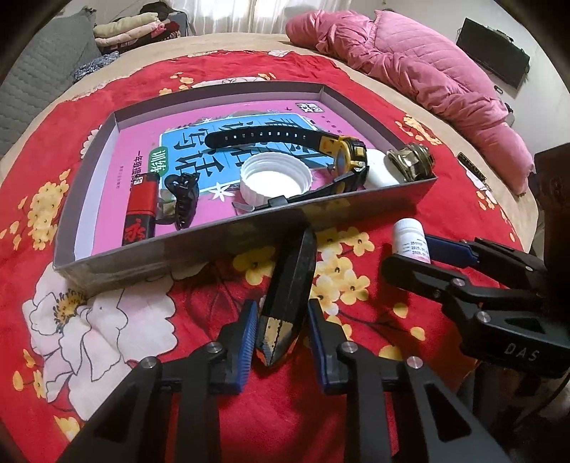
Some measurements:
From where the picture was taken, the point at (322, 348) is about 7.8 cm away.
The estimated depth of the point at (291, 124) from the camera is 21.8 cm.
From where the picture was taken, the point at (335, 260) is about 14.4 cm away.
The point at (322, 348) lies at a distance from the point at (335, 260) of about 7.6 cm.
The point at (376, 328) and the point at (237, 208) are 12.0 cm apart.
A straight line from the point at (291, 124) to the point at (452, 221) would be 21.1 cm long.
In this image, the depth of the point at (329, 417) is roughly 9.1 cm.
